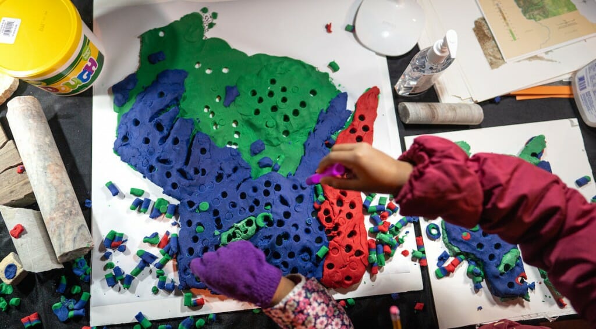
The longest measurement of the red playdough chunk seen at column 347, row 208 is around 29.0 centimeters.
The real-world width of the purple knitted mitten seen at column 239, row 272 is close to 6.8 centimeters.
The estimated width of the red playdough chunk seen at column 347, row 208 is 6.1 centimeters.
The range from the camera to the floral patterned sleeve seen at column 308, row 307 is 62.9 centimeters.
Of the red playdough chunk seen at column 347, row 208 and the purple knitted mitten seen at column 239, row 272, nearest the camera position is the purple knitted mitten.
